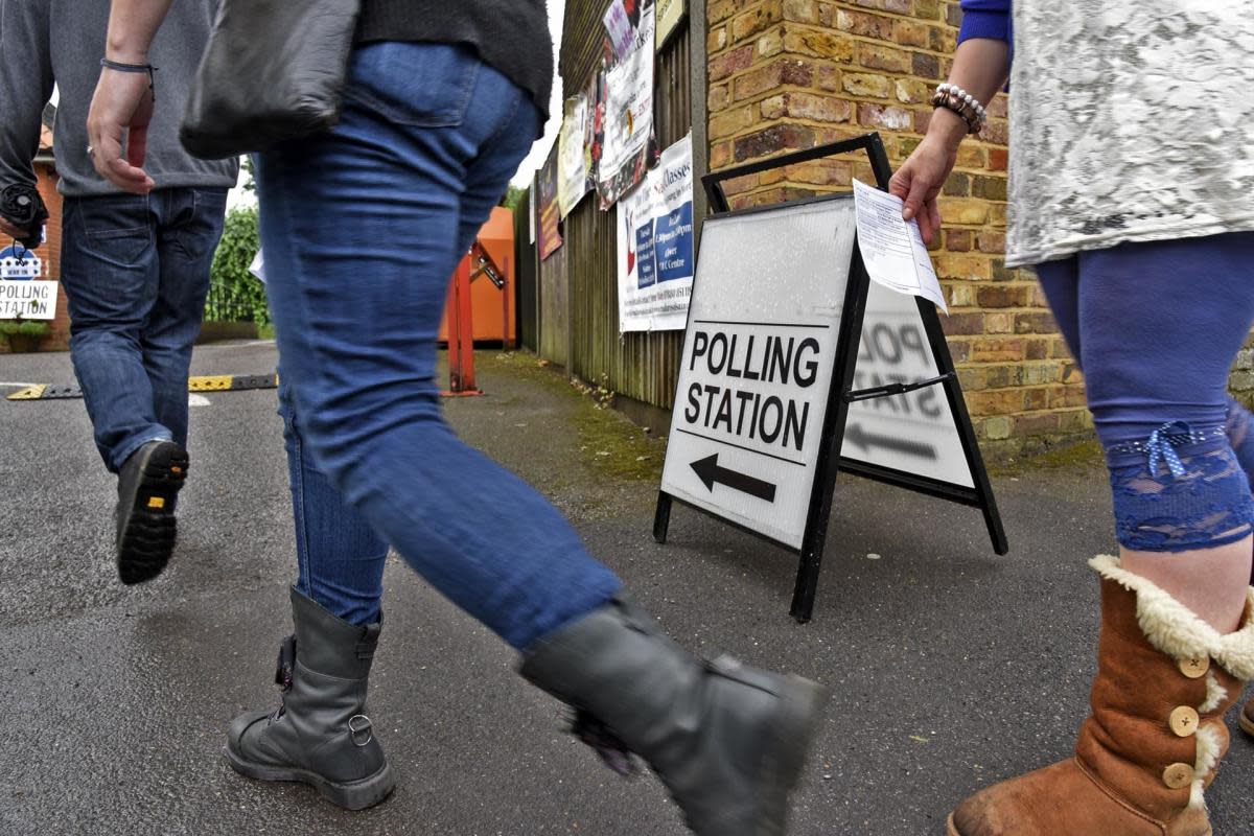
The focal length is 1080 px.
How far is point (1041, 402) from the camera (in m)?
3.617
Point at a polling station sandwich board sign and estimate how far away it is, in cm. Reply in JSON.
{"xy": [808, 378], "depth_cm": 240.2}
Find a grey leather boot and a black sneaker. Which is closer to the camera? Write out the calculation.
Grey leather boot: pixel (319, 714), depth ≈ 164.6 cm
Black sneaker: pixel (148, 509), depth ≈ 215.0 cm
Depths: 164.6 < 215.0
Answer: grey leather boot
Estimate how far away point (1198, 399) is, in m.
1.391
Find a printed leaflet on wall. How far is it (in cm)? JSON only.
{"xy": [656, 245], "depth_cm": 407.0}
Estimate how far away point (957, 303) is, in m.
3.431
